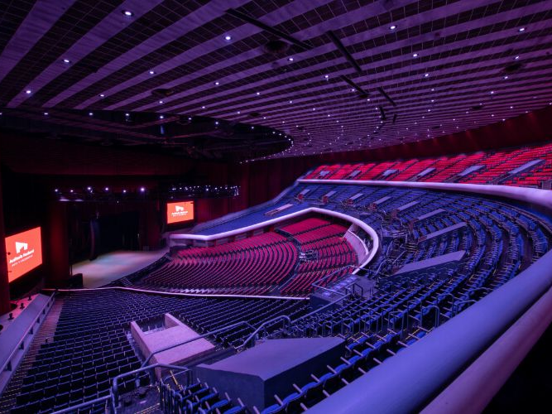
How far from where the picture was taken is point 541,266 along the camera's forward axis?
53.3 inches

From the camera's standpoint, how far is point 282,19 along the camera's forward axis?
555 centimetres

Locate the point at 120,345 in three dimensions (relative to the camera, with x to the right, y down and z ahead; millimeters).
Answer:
(-4327, 3856, 8573)

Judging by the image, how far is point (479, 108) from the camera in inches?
571

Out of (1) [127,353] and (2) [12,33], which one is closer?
(2) [12,33]

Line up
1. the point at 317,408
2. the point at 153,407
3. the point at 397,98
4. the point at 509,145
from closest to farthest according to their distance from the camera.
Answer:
the point at 317,408, the point at 153,407, the point at 397,98, the point at 509,145

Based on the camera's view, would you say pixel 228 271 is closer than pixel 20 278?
No

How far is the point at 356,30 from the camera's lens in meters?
6.13

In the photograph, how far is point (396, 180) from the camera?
24253 millimetres

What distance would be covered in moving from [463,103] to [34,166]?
2109 centimetres

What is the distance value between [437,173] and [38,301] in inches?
968

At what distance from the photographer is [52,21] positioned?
17.1 feet

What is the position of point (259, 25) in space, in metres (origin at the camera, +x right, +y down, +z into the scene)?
(-0.30, -3.33, 5.62)

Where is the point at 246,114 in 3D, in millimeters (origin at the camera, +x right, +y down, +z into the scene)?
(-1297, -4027, 13396)

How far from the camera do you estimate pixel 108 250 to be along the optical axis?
26.7m

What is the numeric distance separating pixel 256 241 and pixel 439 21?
20.7m

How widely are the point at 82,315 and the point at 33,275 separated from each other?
5.67 metres

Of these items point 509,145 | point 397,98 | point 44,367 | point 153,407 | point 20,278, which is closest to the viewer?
point 153,407

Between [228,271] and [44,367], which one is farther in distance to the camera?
[228,271]

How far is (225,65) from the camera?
766 centimetres

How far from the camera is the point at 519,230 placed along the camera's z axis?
913 centimetres

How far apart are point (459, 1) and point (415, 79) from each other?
435 cm

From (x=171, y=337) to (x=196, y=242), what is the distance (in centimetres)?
2007
